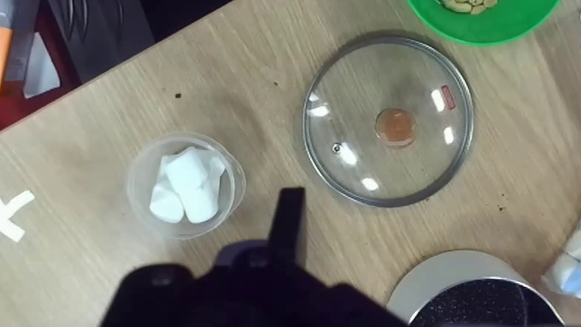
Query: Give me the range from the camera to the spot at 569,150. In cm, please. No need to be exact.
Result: 53 centimeters
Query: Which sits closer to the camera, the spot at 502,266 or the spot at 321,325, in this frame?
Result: the spot at 321,325
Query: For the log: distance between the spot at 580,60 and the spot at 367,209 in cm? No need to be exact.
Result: 26 centimeters
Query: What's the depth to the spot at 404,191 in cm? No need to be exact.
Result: 54 centimeters
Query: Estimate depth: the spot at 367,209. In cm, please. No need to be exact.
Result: 55 centimeters
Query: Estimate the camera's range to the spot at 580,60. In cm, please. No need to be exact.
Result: 51 centimeters
